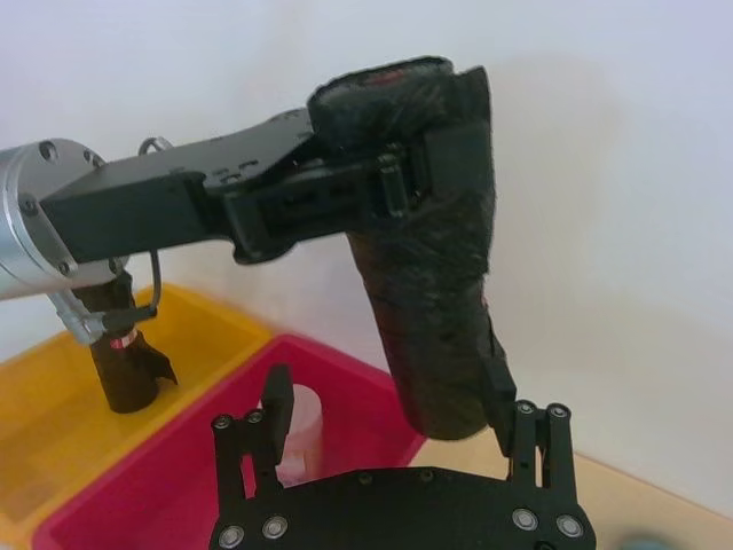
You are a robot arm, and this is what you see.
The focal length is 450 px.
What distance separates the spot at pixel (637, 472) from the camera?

About 313 millimetres from the camera.

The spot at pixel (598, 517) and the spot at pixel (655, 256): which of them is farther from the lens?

The spot at pixel (598, 517) is the farther one.

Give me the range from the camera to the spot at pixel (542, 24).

The camera is 231 millimetres from the spot at pixel (542, 24).

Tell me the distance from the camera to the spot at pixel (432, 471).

It's 111 millimetres away.

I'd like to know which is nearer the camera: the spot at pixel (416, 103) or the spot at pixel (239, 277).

Pretty sure it's the spot at pixel (416, 103).

